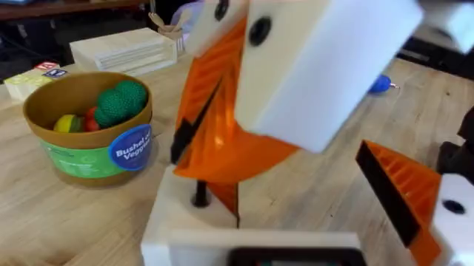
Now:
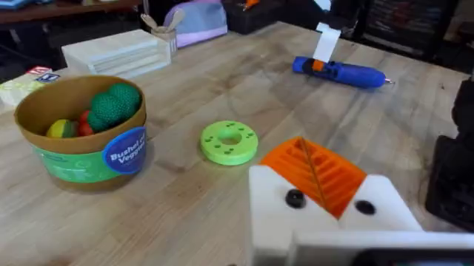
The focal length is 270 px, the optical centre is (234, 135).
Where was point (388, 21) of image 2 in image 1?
hidden
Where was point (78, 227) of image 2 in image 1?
[82, 222]
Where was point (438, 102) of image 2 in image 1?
[443, 108]
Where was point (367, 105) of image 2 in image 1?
[372, 109]
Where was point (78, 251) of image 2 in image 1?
[82, 245]
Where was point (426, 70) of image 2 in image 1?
[431, 76]
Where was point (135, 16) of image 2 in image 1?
[141, 15]
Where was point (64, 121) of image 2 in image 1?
[71, 116]
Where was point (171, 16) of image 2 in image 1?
[178, 15]
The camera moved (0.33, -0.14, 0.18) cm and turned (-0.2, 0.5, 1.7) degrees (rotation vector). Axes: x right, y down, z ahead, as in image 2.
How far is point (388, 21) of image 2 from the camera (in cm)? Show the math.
Same point in image 1: hidden, so can't triangulate
Depth: about 159.3 cm
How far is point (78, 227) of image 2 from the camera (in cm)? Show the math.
Same point in image 1: (82, 222)
Lens distortion: small
Corrected for the turn = (82, 222) rotated by (0.2, -0.5, -1.7) degrees = (82, 226)
Shift in x = 82 - 78 = 4 px, too small to triangulate
Depth: about 31.0 cm
